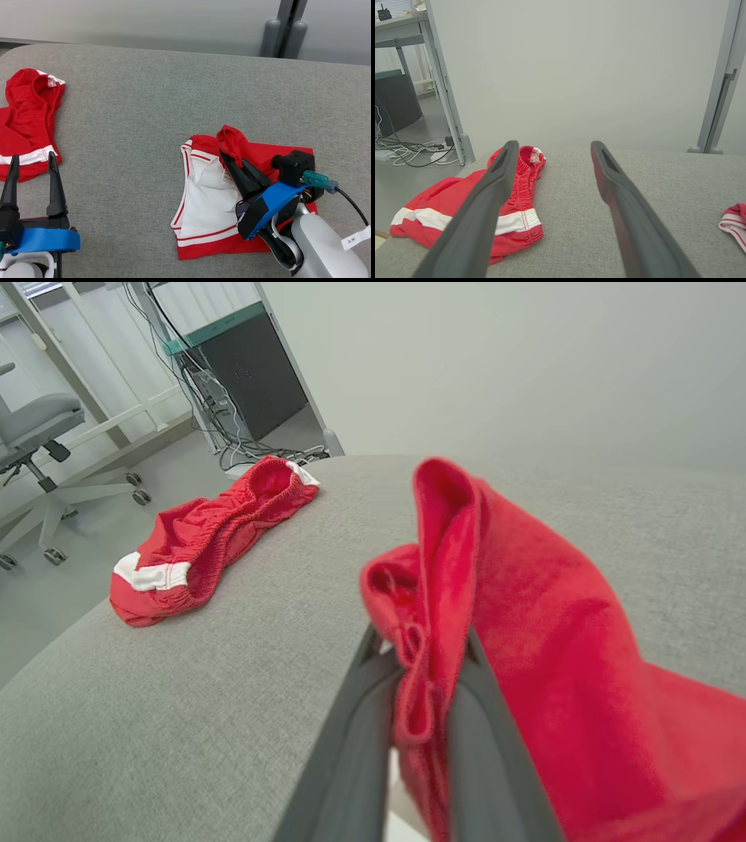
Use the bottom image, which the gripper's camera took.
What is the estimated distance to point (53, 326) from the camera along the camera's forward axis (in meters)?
2.563

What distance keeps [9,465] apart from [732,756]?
239.1cm

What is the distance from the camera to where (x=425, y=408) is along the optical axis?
2.638 ft

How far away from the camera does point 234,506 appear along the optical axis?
443mm

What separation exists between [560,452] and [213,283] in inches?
120.03

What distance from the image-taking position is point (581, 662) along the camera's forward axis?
11.7cm

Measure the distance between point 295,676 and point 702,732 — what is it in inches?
7.79

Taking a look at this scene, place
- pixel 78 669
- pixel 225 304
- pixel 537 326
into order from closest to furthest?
pixel 78 669 → pixel 537 326 → pixel 225 304

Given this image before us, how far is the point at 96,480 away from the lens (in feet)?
8.412

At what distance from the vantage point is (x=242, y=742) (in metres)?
0.235

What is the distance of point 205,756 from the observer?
23.9 centimetres

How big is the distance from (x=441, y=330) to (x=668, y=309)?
0.329m

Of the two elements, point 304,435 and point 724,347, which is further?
point 304,435

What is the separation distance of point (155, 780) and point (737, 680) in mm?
284

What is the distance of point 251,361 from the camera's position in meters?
2.061

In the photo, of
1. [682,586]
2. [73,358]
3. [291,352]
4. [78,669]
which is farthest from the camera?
[73,358]

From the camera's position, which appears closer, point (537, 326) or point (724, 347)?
point (724, 347)

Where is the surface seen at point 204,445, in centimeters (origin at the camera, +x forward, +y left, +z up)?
(259.1, 94.1, 66.1)

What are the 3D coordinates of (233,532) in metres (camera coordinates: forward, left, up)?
(0.405, 0.123, 0.026)

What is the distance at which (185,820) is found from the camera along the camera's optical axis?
21.6cm

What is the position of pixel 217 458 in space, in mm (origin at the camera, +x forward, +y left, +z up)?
(2223, 745, 504)

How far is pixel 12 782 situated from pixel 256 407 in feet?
6.666

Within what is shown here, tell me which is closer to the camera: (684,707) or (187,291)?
(684,707)
